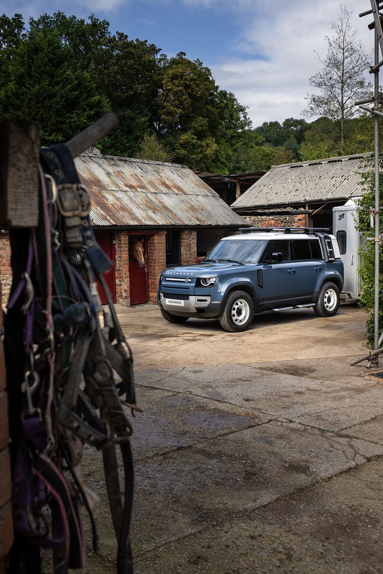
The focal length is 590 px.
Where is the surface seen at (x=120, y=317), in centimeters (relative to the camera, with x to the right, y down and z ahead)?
(-181, 79, 1509)

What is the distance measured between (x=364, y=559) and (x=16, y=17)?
165 feet

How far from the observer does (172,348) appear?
10578 millimetres

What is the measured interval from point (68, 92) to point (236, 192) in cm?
1321

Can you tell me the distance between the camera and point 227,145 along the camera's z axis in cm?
4659

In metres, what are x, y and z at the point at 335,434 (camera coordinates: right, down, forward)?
(1.39, 1.42, 5.66)

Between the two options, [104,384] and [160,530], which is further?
[160,530]

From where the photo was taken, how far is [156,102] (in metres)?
44.2

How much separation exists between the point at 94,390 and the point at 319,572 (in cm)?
191

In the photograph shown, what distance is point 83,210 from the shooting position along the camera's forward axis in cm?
229

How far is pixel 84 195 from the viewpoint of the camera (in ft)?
7.59

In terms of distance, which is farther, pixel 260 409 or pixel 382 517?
pixel 260 409

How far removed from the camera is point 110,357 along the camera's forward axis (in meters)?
2.42

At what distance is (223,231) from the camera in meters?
22.9

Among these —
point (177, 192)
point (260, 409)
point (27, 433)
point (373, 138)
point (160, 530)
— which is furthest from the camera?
point (177, 192)

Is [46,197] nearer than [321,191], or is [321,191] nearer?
[46,197]

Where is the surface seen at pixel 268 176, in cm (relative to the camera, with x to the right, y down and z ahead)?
(346, -498, 2655)

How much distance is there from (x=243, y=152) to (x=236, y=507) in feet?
172

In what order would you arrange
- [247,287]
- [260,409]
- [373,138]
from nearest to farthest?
[260,409]
[373,138]
[247,287]

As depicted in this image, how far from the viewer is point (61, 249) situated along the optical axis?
2273 millimetres

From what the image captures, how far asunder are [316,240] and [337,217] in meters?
2.77

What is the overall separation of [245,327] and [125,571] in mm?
10227

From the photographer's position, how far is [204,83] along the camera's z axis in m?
42.9
